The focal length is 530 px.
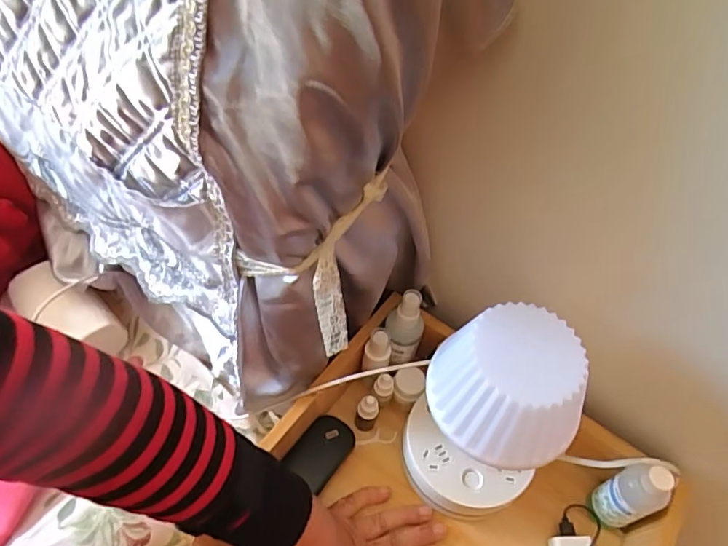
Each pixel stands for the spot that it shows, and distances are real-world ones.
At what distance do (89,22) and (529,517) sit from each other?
0.565m

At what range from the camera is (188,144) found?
0.341 m

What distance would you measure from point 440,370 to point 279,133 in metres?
0.210

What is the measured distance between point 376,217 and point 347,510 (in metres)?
0.276

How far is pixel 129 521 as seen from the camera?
0.505 metres

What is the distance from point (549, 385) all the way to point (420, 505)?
9.12 inches

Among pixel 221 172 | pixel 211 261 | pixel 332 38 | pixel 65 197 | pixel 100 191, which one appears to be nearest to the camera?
pixel 332 38

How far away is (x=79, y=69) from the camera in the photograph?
0.394 m

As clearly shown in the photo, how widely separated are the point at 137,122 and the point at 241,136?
0.321 feet

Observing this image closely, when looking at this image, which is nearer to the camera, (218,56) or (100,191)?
(218,56)

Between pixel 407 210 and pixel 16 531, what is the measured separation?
476mm

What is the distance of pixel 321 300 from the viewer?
39.9 cm

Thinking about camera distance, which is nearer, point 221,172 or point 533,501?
point 221,172

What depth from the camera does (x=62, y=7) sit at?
0.382 metres

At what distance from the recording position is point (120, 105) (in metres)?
0.362

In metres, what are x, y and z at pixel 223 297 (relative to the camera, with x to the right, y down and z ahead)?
(-0.128, 0.022, 0.481)

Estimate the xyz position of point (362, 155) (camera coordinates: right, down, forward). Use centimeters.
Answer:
(-0.1, -7.6, 34.0)

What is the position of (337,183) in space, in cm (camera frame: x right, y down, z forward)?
(-1.8, -6.1, 35.5)

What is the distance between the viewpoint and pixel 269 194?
0.346 m

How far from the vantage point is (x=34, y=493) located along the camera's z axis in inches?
20.31

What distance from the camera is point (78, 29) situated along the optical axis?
1.248 feet

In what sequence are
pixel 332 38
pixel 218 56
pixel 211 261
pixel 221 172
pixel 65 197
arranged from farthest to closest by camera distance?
pixel 65 197, pixel 211 261, pixel 221 172, pixel 218 56, pixel 332 38

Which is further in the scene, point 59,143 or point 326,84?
point 59,143
